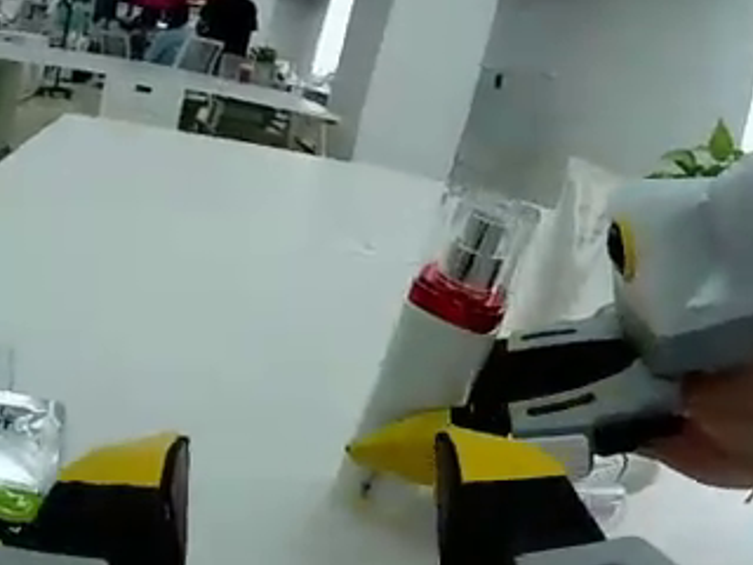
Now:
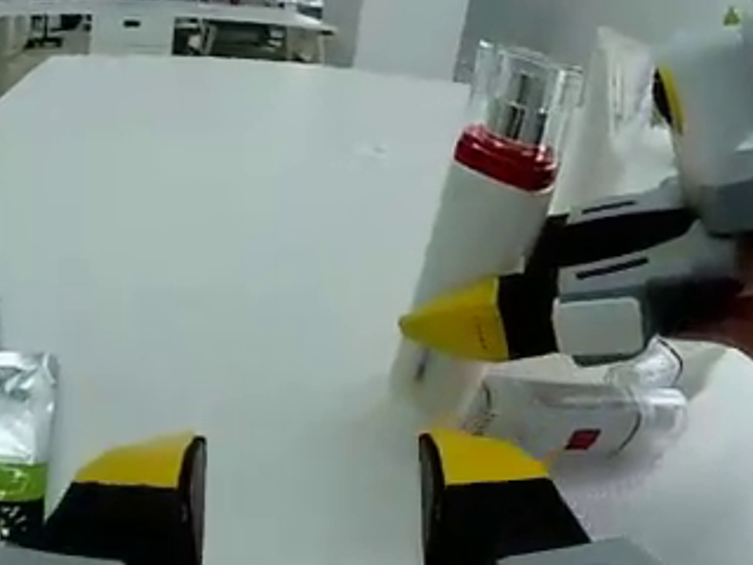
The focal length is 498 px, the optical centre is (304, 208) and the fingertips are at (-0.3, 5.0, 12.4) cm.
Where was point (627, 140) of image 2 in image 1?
[588, 257]
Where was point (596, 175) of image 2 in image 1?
[555, 294]
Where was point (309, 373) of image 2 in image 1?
[282, 452]
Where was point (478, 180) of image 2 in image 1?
[428, 320]
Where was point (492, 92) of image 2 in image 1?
[451, 234]
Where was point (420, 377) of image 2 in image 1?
[365, 493]
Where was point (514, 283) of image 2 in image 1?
[459, 415]
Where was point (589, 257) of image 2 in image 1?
[535, 390]
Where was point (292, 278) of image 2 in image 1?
[276, 362]
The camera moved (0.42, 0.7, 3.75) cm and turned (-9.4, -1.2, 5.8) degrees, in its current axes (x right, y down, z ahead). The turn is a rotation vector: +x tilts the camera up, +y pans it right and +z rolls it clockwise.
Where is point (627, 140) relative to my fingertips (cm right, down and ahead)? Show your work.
Same point in image 1: (588, 257)
Lens distortion: too large to triangulate
Depth by eye ≈ 23.7 cm
Right of the camera ≈ 18.3 cm
Down from the camera ≈ -3.9 cm
From the fingertips = (right, down, depth) − fingertips = (18.3, -3.9, 23.7) − (-0.3, 5.0, 12.4) = (18.6, -8.9, 11.3) cm
Between the fingers? no
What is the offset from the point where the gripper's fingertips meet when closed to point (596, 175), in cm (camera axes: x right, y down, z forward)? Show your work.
Same point in image 1: (555, 294)
Lens distortion: too large to triangulate
Depth by eye ≈ 24.2 cm
Right of the camera ≈ 16.2 cm
Down from the camera ≈ -1.8 cm
From the fingertips = (right, down, depth) − fingertips = (16.2, -1.8, 24.2) − (-0.3, 5.0, 12.4) = (16.5, -6.8, 11.8) cm
Between the fingers? no
